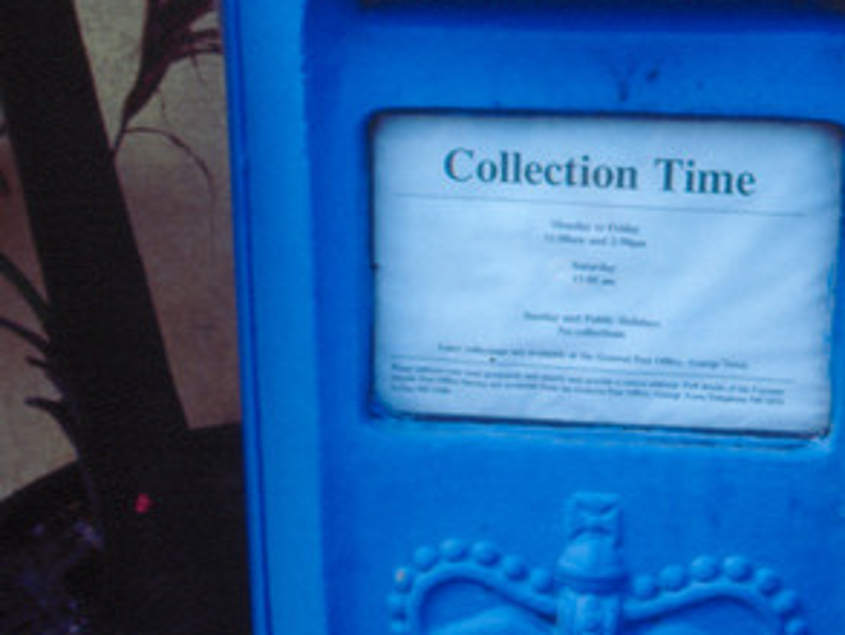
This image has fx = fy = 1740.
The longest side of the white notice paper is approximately 23.9 cm.
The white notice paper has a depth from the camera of 89.6 cm.
